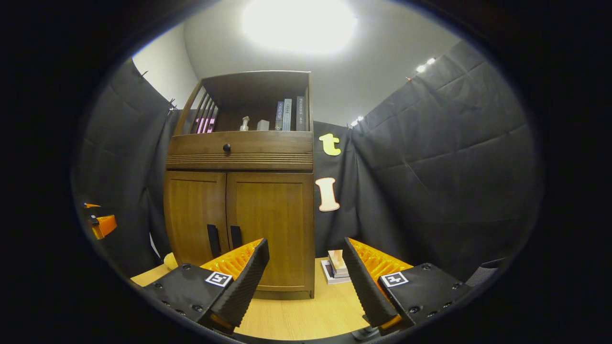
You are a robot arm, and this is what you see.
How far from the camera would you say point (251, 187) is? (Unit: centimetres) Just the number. 42.7
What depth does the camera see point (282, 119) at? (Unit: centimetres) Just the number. 63.5
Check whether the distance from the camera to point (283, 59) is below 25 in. No
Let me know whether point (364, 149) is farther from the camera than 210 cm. No
